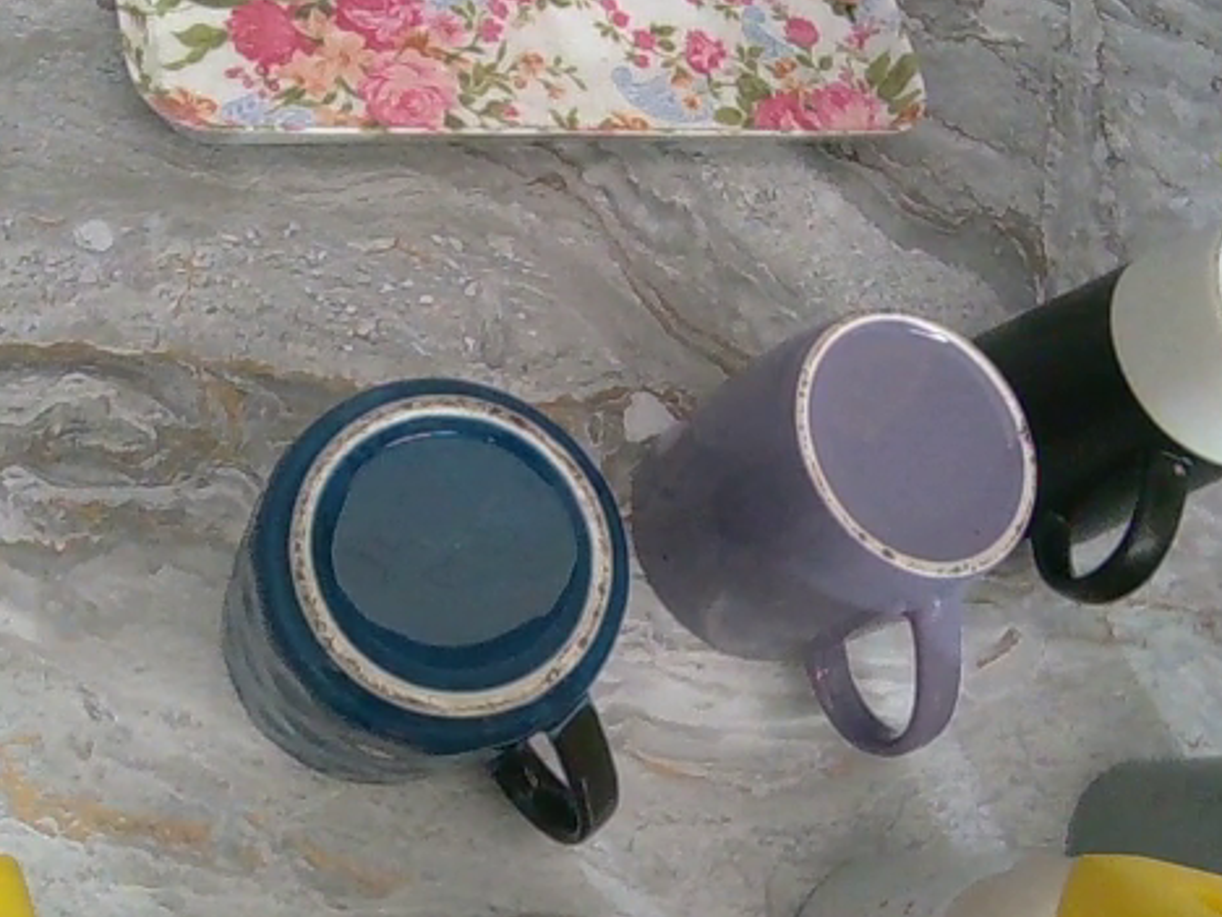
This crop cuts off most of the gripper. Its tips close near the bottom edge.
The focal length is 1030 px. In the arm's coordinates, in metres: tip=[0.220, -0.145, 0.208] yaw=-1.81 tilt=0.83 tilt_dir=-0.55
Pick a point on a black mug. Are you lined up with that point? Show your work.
Black mug: pixel (1173, 372)
Where the gripper would land if lowered vertically: (309, 893)
Gap right in the image ≈ 0.232 m
Gap up in the image ≈ 0.144 m
Image right, in the arm's axes = (cos(yaw), sin(yaw)) = (cos(-1.81), sin(-1.81)) = (-0.237, -0.972)
Image up, in the arm's axes = (-sin(yaw), cos(yaw)) = (0.972, -0.237)
Move = gap right × image right + gap up × image up = 0.232 × (-0.237, -0.972) + 0.144 × (0.972, -0.237) = (0.085, -0.260) m
Goal = tip + move = (0.220, -0.145) + (0.085, -0.260) = (0.305, -0.405) m
Length of the move = √(0.085² + (-0.260)²) = 0.274 m
Lined up (within 0.02 m)? 0.274 ≥ 0.02, so no
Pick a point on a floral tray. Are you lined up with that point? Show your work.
Floral tray: pixel (272, 16)
Where the gripper would land if lowered vertically: (309, 893)
Gap right in the image ≈ -0.031 m
Gap up in the image ≈ 0.271 m
Image right, in the arm's axes = (cos(yaw), sin(yaw)) = (cos(-1.81), sin(-1.81)) = (-0.237, -0.972)
Image up, in the arm's axes = (-sin(yaw), cos(yaw)) = (0.972, -0.237)
Move = gap right × image right + gap up × image up = -0.031 × (-0.237, -0.972) + 0.271 × (0.972, -0.237) = (0.271, -0.034) m
Goal = tip + move = (0.220, -0.145) + (0.271, -0.034) = (0.491, -0.179) m
Length of the move = √(0.271² + (-0.034)²) = 0.273 m
Lined up (within 0.02 m)? 0.273 ≥ 0.02, so no
